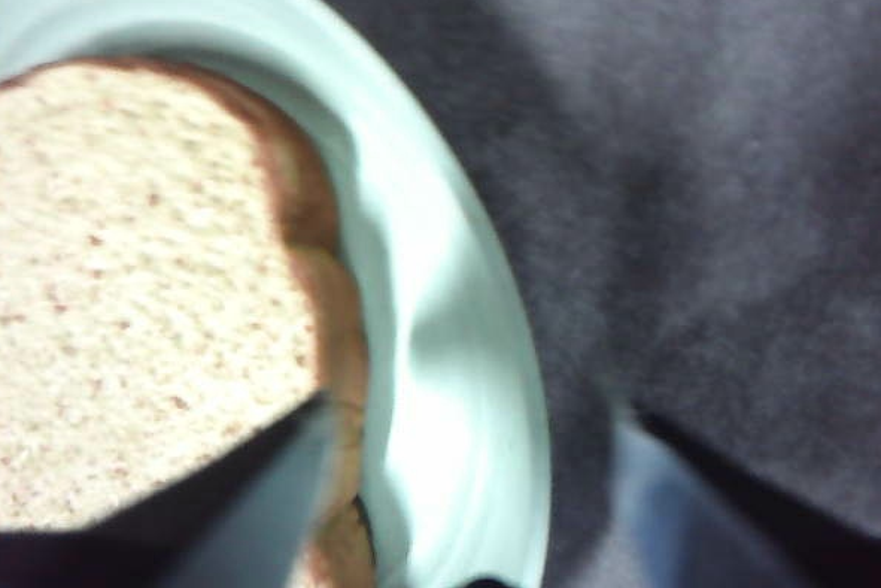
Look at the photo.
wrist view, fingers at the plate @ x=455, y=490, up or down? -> down
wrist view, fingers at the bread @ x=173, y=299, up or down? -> up
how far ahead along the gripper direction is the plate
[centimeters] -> 0.5
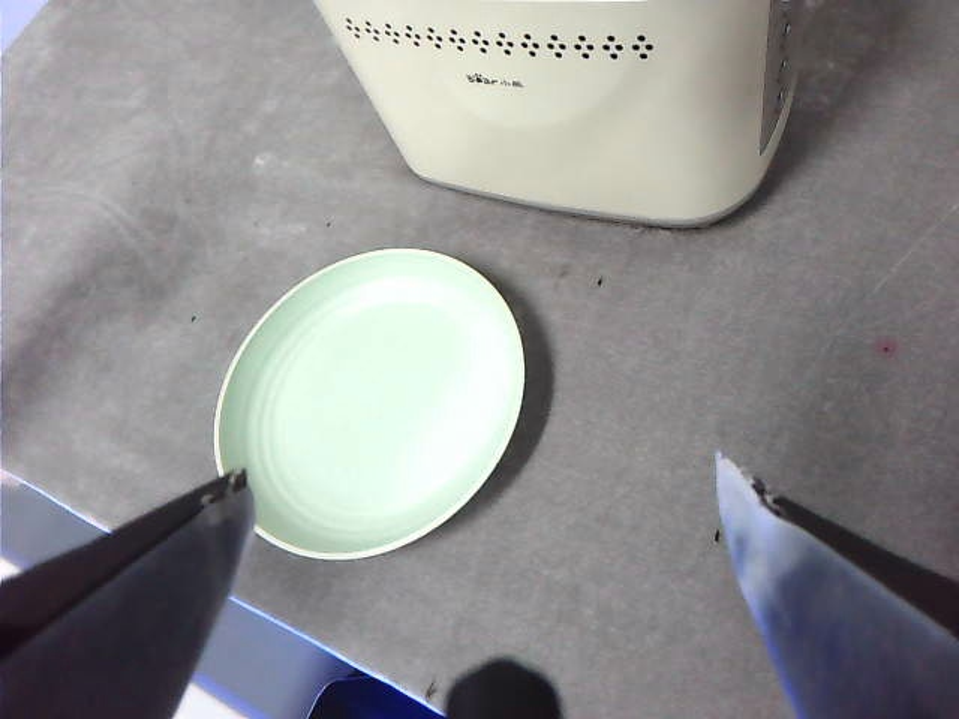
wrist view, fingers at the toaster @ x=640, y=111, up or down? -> up
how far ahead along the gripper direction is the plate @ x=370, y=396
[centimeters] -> 26.3
